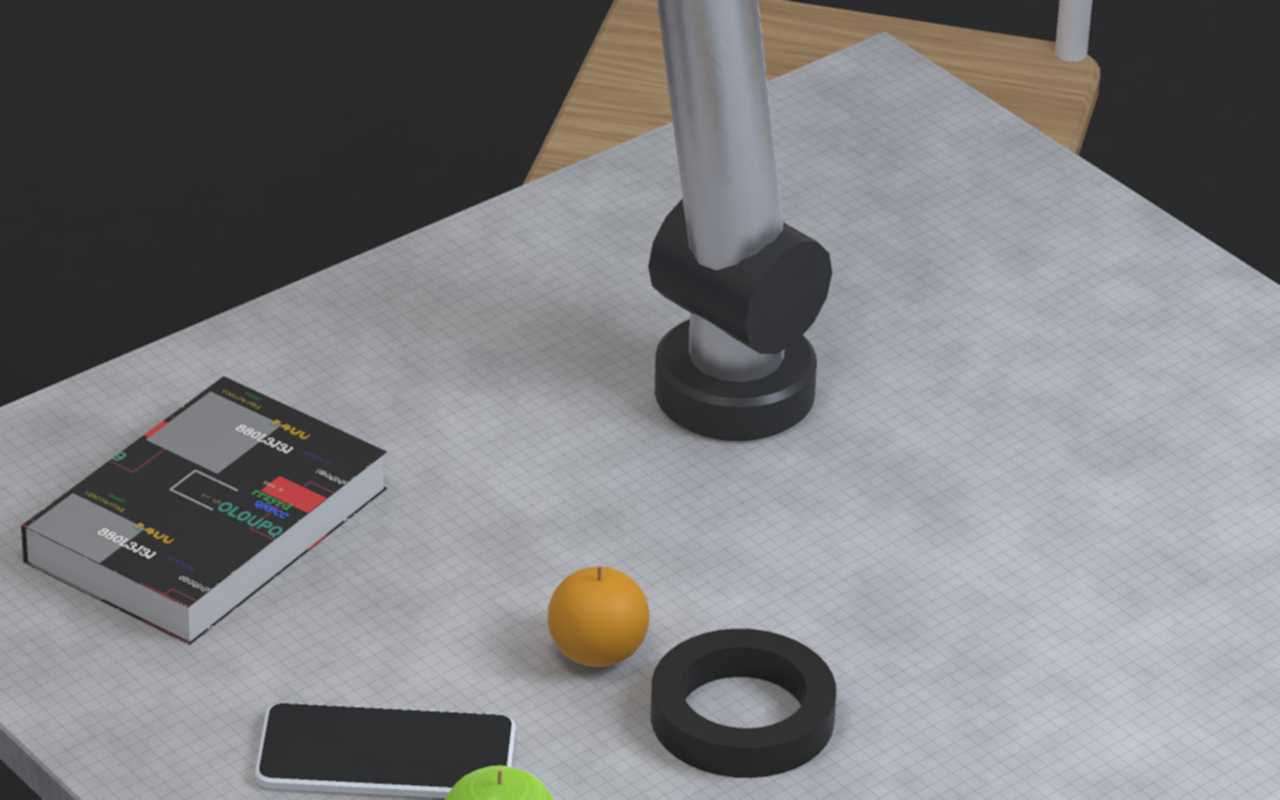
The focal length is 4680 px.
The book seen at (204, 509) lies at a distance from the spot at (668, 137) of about 0.57 m.
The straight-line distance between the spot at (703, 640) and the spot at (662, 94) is 1.25 m.
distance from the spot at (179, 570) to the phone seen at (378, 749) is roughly 0.19 m
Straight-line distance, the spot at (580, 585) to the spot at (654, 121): 1.21 m.
